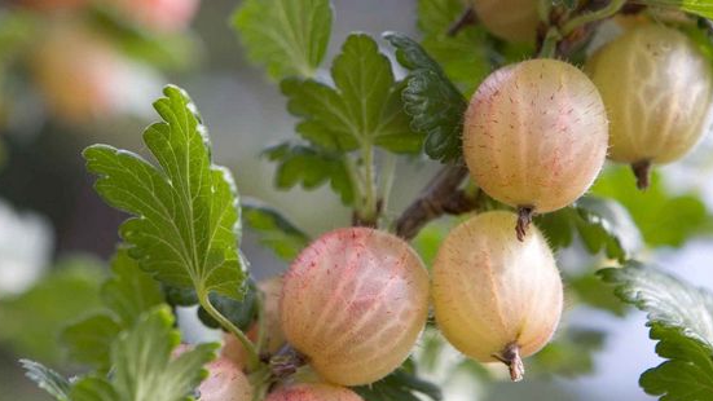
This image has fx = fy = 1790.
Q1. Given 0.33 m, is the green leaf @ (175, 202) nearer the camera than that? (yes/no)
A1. Yes.

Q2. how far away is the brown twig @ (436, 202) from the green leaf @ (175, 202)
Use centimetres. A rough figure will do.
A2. 4 cm.

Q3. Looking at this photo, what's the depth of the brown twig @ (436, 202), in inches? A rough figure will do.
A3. 10 in.

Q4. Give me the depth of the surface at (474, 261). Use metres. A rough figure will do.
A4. 0.23 m.

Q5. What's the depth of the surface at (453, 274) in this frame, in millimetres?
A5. 235 mm.

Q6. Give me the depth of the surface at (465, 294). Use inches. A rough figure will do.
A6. 9 in.

